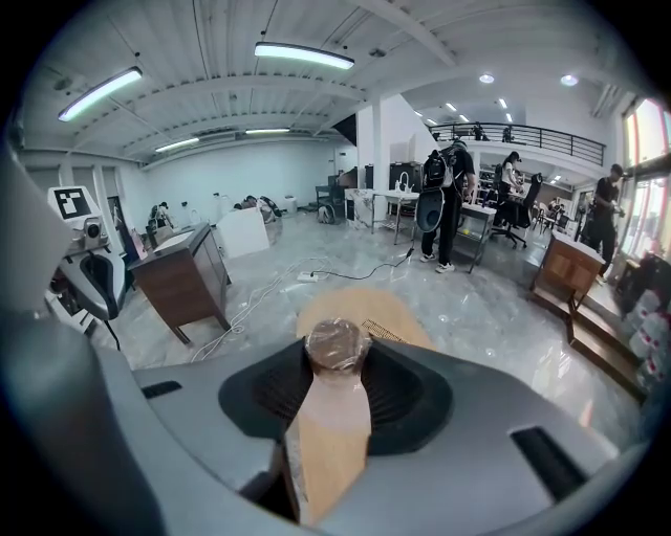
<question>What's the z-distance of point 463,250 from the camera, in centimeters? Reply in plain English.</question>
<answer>The depth of point 463,250 is 188.2cm.</answer>
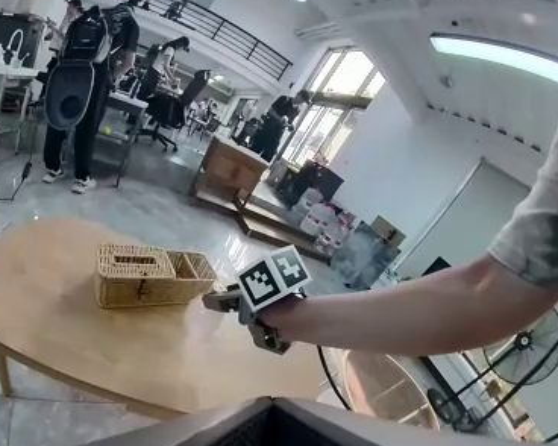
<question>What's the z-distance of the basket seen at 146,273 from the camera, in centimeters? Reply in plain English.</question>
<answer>The depth of the basket seen at 146,273 is 47.1cm.</answer>
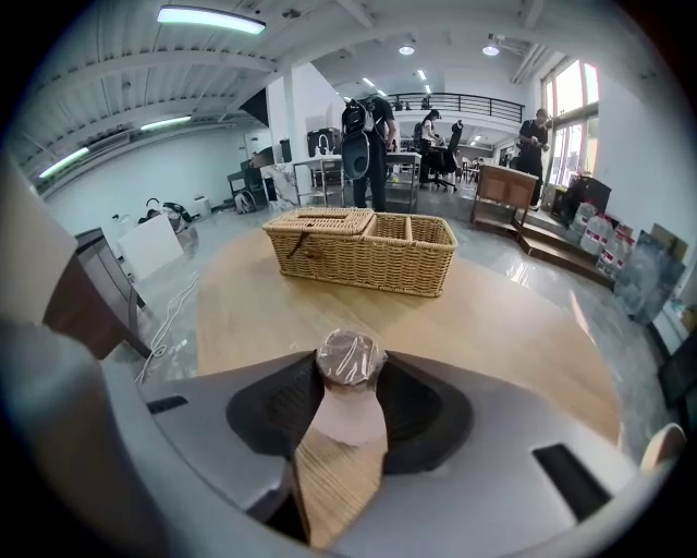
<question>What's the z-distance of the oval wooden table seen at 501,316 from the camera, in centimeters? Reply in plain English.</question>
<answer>The depth of the oval wooden table seen at 501,316 is 21.6cm.</answer>
